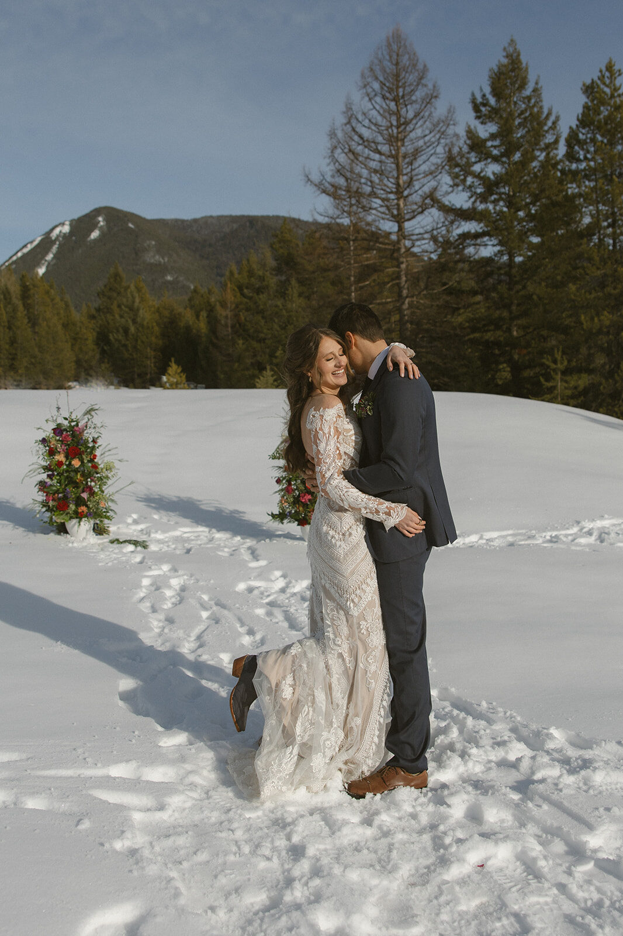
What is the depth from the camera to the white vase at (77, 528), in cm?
669.1
